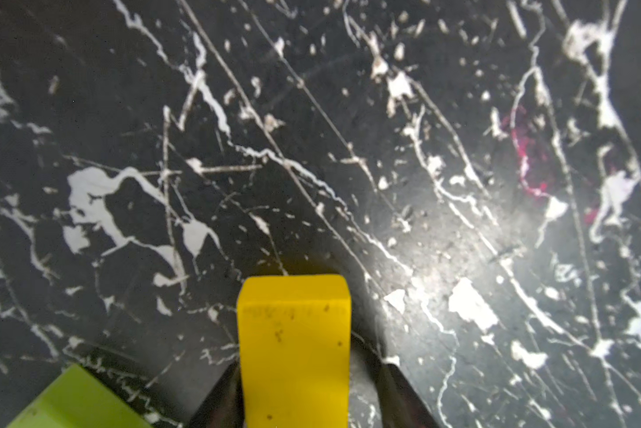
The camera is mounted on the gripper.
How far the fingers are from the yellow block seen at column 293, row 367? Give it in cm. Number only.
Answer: 2.1
